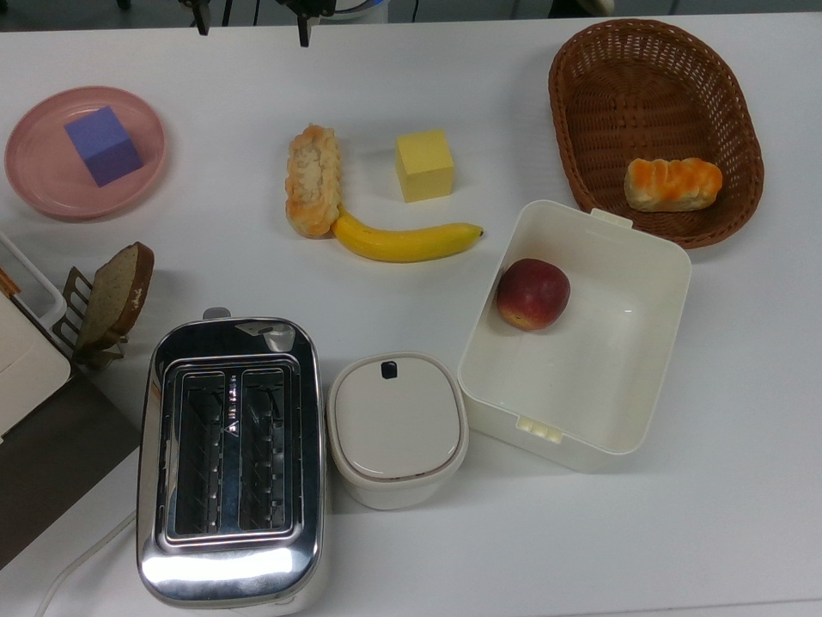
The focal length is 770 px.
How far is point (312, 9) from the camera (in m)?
0.656
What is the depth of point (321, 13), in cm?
65.0
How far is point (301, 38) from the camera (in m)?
0.686
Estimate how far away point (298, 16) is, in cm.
65.9
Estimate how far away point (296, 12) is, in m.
0.654
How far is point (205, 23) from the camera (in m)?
0.692
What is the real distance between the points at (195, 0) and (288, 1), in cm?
8.4
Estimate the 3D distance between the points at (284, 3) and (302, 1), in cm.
2.3
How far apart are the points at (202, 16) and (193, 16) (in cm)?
0.9
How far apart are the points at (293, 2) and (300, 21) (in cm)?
2.3
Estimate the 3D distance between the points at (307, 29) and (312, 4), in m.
0.032
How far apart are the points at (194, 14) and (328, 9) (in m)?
0.122
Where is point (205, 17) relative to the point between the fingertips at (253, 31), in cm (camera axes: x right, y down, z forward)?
-4.1, -0.9, -1.0
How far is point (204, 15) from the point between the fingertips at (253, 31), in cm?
4.5
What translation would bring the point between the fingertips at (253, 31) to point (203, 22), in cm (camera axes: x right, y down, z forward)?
-4.2, -0.2, -1.6
